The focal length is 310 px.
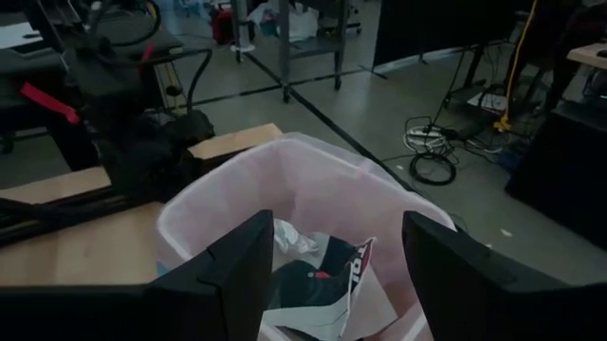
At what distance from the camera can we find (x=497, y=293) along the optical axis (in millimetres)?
58

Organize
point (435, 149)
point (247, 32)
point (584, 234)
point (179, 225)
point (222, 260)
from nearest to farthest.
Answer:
point (222, 260), point (179, 225), point (584, 234), point (435, 149), point (247, 32)

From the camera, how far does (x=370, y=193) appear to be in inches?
11.49

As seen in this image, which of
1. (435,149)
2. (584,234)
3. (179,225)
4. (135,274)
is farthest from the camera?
(435,149)

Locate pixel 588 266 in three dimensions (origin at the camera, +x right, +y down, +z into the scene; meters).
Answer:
(1.480, 0.512, 1.623)

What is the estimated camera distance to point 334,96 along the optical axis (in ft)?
10.04

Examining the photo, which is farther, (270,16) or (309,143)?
(270,16)

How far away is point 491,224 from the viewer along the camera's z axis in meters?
1.85

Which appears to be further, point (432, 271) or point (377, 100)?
point (377, 100)

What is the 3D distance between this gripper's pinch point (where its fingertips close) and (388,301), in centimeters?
21.1

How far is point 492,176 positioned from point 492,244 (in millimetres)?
712

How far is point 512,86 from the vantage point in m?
2.44

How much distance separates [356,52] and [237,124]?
197.2 cm

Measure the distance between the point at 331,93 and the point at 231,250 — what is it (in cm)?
313.8

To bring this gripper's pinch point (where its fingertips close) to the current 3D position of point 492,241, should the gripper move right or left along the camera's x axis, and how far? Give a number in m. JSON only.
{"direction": "right", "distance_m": 1.023}

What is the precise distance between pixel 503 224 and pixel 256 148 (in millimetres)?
1988

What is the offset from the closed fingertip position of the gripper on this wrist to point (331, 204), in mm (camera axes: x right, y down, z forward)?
(10, 16, 211)

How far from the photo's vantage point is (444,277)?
7.7 cm

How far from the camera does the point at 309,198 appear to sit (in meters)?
0.33

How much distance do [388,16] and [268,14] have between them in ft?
3.91

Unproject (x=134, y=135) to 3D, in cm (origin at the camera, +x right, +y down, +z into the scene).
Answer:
(-23.0, -4.6, 39.2)

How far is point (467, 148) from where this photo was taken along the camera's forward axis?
2.49 m

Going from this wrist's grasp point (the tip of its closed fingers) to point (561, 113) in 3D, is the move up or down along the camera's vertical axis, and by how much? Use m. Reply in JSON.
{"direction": "up", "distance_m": 0.344}

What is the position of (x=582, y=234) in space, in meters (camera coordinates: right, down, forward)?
(1.579, 0.370, 1.767)

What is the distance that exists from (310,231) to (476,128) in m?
2.67

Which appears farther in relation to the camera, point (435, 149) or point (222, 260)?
point (435, 149)

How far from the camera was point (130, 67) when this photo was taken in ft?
1.26
